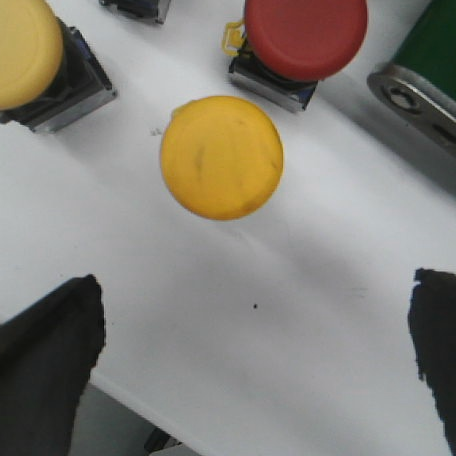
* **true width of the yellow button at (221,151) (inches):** 1.5
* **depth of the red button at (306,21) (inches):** 5.9
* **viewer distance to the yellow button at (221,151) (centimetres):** 15.0
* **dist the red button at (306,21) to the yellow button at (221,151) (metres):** 0.048
